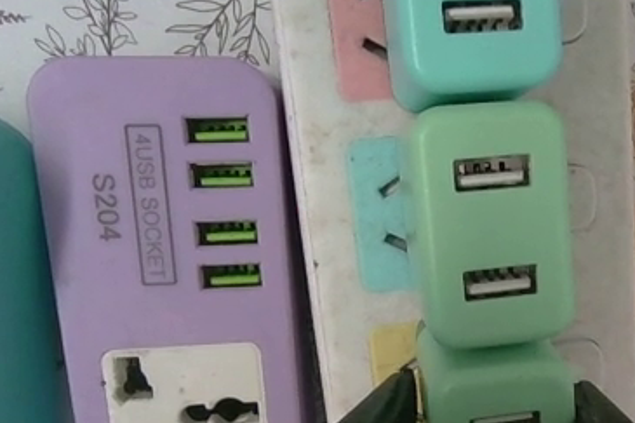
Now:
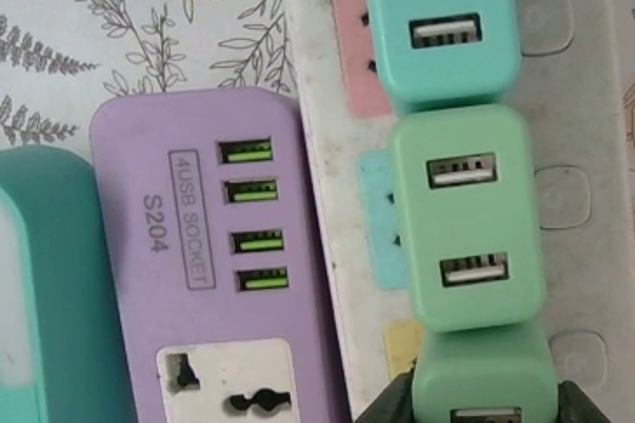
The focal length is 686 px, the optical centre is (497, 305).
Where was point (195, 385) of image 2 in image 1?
[147, 393]
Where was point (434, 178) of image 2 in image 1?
[459, 179]
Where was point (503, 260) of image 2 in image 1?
[529, 272]
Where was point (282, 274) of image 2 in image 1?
[253, 270]
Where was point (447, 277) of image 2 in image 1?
[469, 290]
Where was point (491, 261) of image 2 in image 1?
[514, 273]
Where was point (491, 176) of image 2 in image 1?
[522, 180]
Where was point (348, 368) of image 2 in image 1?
[327, 376]
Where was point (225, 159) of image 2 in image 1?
[192, 137]
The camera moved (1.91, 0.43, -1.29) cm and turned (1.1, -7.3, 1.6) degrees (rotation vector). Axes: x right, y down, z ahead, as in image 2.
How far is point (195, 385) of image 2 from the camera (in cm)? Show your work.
Same point in image 1: (147, 393)
Lens distortion: small
Corrected for the turn = (147, 393) rotated by (-1.1, 7.3, -1.6) degrees = (253, 409)
Shift in x = 253 - 195 = 58 px
Pixels from centre = 253 - 497 = -244 px
Depth = (focal length * move right - pixels from centre * move ahead) / shift = (686 * 1.91 - (-244) * (-1.29)) / 58 = (1310.26 - 314.76) / 58 = 995.5 / 58 = 17.2 cm
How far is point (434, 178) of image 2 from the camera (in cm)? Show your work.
Same point in image 1: (459, 179)
Lens distortion: small
Corrected for the turn = (459, 179) rotated by (-1.1, 7.3, -1.6) degrees = (543, 192)
Shift in x = 543 - 434 = 109 px
Pixels from centre = 543 - 497 = 46 px
Depth = (focal length * move right - pixels from centre * move ahead) / shift = (686 * 1.91 - 46 * (-1.29)) / 109 = (1310.26 - (-59.34)) / 109 = 1369.6 / 109 = 12.6 cm
